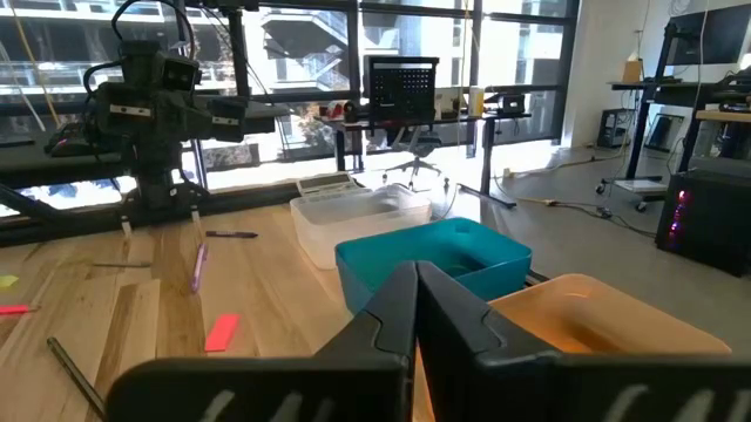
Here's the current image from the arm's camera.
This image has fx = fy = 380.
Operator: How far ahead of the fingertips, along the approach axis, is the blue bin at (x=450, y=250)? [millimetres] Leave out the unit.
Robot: 345
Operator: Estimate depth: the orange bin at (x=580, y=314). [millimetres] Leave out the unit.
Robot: 347
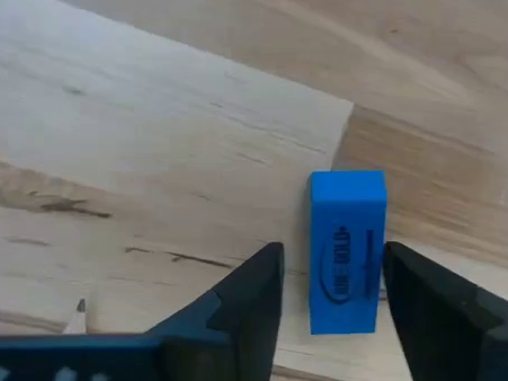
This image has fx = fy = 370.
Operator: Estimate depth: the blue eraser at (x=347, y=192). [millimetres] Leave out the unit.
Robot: 98
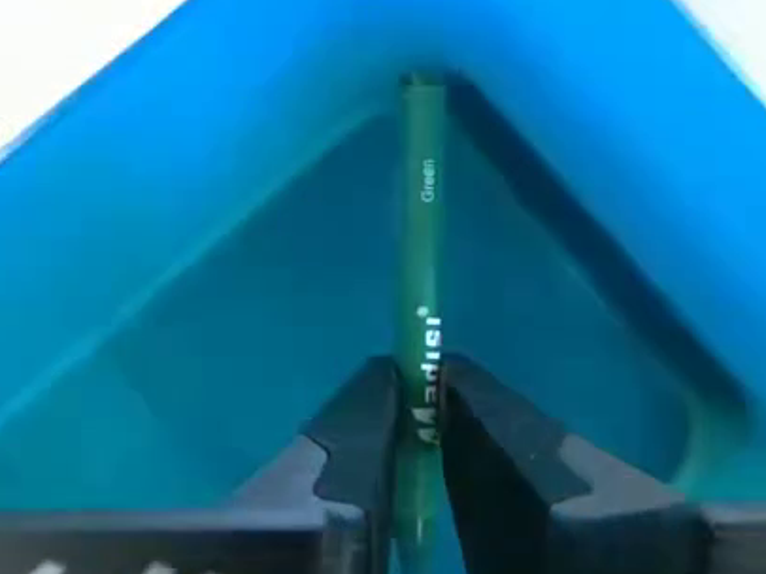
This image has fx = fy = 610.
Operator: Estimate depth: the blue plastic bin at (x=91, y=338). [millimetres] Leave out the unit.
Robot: 123
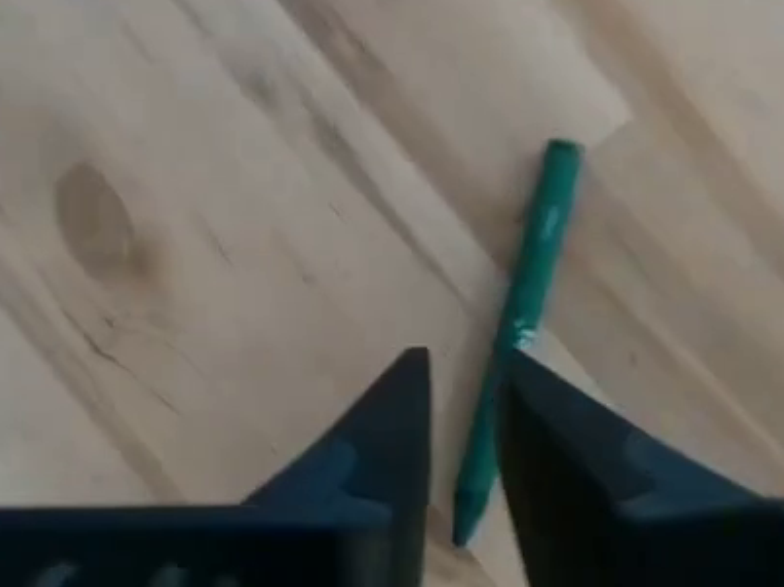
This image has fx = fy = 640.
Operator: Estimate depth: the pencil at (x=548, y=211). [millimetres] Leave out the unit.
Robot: 133
